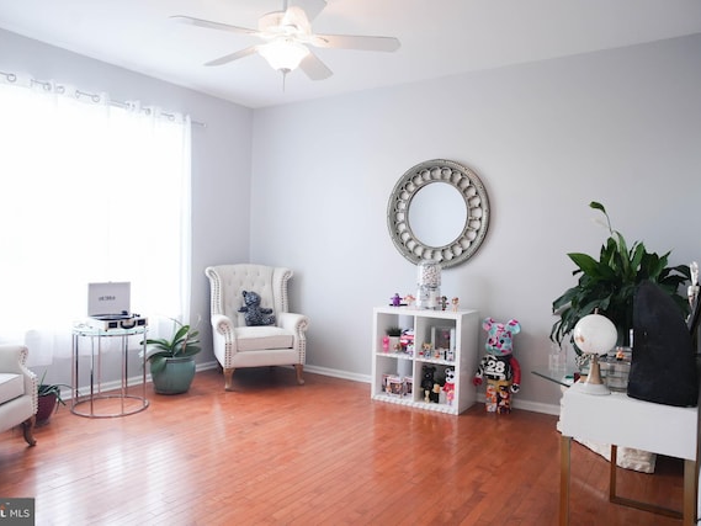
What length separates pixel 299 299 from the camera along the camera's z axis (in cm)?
545

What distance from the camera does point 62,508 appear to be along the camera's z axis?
2.44m

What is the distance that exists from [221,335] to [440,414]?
185 centimetres

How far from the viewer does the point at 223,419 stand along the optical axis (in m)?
3.80

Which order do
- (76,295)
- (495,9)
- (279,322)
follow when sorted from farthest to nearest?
(279,322), (76,295), (495,9)

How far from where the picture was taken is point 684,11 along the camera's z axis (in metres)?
3.32

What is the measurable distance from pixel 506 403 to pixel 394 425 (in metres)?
0.91

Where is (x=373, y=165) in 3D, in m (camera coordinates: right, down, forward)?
(0.21, -0.86, 4.98)

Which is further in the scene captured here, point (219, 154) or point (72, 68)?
point (219, 154)

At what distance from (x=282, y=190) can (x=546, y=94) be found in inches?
102

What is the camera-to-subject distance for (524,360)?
13.9 feet

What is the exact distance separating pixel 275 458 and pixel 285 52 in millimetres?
2192

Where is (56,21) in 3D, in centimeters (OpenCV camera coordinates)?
(-190, -156, 362)

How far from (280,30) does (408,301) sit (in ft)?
7.92

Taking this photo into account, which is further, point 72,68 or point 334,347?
point 334,347

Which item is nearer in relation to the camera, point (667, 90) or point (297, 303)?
point (667, 90)

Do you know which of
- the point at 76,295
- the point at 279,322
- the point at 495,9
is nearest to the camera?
the point at 495,9

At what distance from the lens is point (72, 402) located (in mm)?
4077

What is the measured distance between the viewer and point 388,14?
3401 mm

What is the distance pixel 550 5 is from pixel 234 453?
3.12 m

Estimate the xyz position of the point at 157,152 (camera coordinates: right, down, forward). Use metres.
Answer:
(-1.62, -0.93, 4.69)

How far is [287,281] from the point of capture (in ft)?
18.0

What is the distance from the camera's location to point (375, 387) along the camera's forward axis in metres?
4.46
